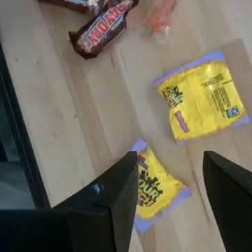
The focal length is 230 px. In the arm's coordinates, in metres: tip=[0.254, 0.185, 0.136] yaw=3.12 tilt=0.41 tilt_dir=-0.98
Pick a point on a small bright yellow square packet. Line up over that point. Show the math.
Small bright yellow square packet: pixel (155, 188)
Going straight down, the gripper lands at: (197, 139)
Gap right in the image ~ -0.040 m
Gap up in the image ~ -0.050 m
Image right, in the arm's axes = (cos(yaw), sin(yaw)) = (cos(3.12), sin(3.12)) = (-1.000, 0.022)
Image up, in the arm's axes = (-sin(yaw), cos(yaw)) = (-0.022, -1.000)
Move = gap right * image right + gap up * image up = -0.040 * (-1.000, 0.022) + (-0.050) * (-0.022, -1.000) = (0.041, 0.049) m
Target = tip + move = (0.254, 0.185) + (0.041, 0.049) = (0.295, 0.234) m
Length of the move = sqrt(0.041**2 + 0.049**2) = 0.064 m
Lined up before moving (within 0.02 m)? 0.064 >= 0.02, so no
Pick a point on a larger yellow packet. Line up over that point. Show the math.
Larger yellow packet: pixel (204, 97)
Going straight down, the gripper lands at: (197, 139)
Gap right in the image ~ 0.008 m
Gap up in the image ~ 0.044 m
Image right, in the arm's axes = (cos(yaw), sin(yaw)) = (cos(3.12), sin(3.12)) = (-1.000, 0.022)
Image up, in the arm's axes = (-sin(yaw), cos(yaw)) = (-0.022, -1.000)
Move = gap right * image right + gap up * image up = 0.008 * (-1.000, 0.022) + 0.044 * (-0.022, -1.000) = (-0.009, -0.044) m
Target = tip + move = (0.254, 0.185) + (-0.009, -0.044) = (0.245, 0.141) m
Length of the move = sqrt((-0.009)**2 + (-0.044)**2) = 0.045 m
Lined up before moving (within 0.02 m)? 0.045 >= 0.02, so no
